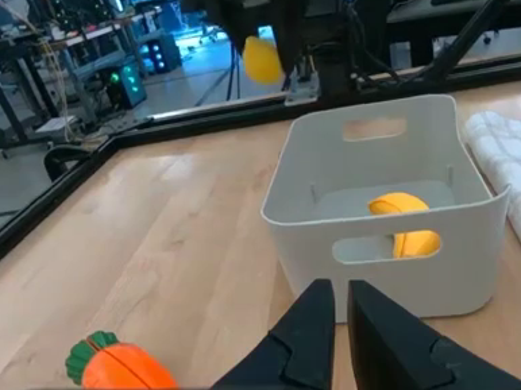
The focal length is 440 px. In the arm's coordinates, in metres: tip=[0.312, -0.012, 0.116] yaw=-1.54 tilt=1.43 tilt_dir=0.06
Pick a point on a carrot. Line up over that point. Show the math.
Carrot: pixel (122, 366)
Where the gripper would land: below the picture
Error right in the picture ≈ -0.129 m
Error up in the picture ≈ 0.088 m
Picture right, in the arm's axes = (cos(yaw), sin(yaw)) = (cos(-1.54), sin(-1.54)) = (0.031, -1.000)
Picture up, in the arm's axes = (-sin(yaw), cos(yaw)) = (1.000, 0.031)
Move = error right · picture right + error up · picture up = -0.129 · (0.031, -1.000) + 0.088 · (1.000, 0.031) = (0.084, 0.132) m
Target = tip + move = (0.312, -0.012) + (0.084, 0.132) = (0.396, 0.120) m
Length of the move = √(0.084² + 0.132²) = 0.156 m
Lined up before moving (within 0.02 m)? 0.156 ≥ 0.02, so no
